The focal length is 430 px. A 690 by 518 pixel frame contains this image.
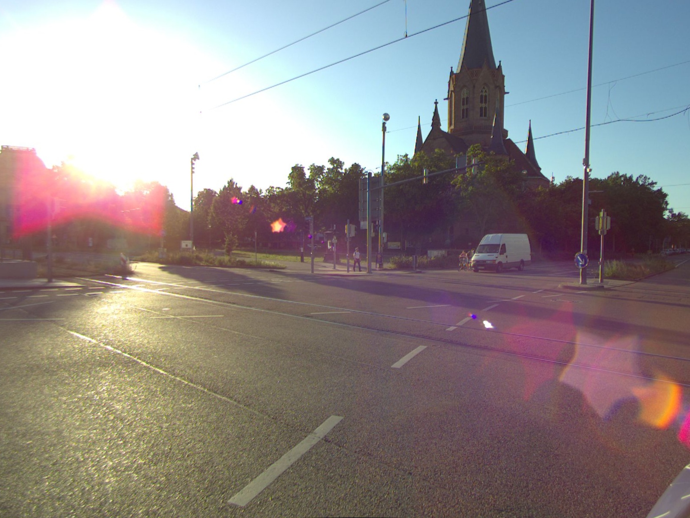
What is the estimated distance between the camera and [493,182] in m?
44.1

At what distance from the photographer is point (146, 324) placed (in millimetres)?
7689

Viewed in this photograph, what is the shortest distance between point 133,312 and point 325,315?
403cm

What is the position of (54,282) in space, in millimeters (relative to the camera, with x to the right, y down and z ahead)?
(-10056, 765, 15116)

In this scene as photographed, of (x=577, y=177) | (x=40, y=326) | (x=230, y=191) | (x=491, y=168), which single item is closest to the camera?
(x=40, y=326)

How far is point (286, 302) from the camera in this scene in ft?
36.2

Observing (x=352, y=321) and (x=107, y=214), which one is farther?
(x=107, y=214)

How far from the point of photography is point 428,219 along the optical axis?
59668 millimetres

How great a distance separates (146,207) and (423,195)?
3495cm

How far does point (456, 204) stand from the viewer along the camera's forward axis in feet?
184

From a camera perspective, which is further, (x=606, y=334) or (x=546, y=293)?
(x=546, y=293)

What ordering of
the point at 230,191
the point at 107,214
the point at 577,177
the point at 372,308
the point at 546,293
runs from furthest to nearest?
the point at 577,177 > the point at 107,214 > the point at 230,191 > the point at 546,293 > the point at 372,308

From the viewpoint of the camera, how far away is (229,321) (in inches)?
325

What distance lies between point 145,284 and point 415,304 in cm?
986

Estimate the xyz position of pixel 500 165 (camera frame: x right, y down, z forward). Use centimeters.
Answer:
(1600, -927, 4367)

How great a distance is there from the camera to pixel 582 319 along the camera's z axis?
29.9 feet

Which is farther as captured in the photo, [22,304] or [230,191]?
[230,191]

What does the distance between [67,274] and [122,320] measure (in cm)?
1419

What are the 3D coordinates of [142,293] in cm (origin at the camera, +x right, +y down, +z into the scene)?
(-590, 96, 1266)

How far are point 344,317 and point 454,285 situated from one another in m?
9.06

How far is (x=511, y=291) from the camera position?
580 inches

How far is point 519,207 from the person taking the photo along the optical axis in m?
50.2

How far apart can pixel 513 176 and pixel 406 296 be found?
1415 inches
